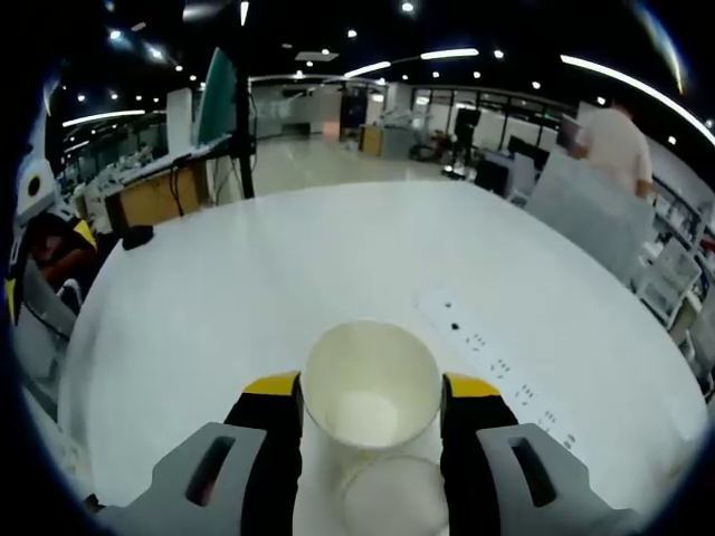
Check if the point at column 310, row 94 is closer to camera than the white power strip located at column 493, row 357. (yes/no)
No.
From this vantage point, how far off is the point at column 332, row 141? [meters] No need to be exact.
The depth is 5.38m.
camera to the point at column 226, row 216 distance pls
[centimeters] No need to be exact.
Roughly 44cm from the viewpoint.
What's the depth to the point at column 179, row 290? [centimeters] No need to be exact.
25cm or so.
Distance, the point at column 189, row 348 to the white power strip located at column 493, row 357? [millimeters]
Estimated: 329mm.
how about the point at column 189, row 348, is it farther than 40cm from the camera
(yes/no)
No.
